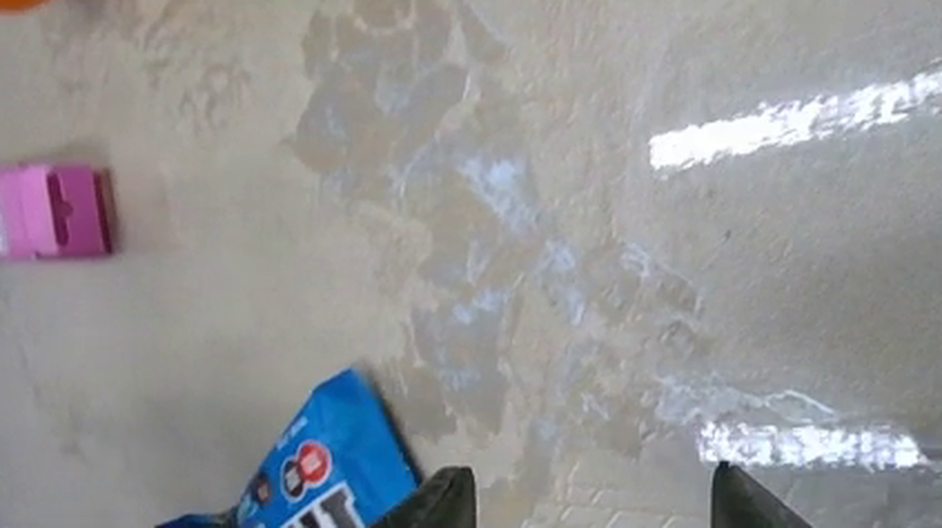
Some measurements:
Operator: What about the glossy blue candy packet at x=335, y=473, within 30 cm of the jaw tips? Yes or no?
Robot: Yes.
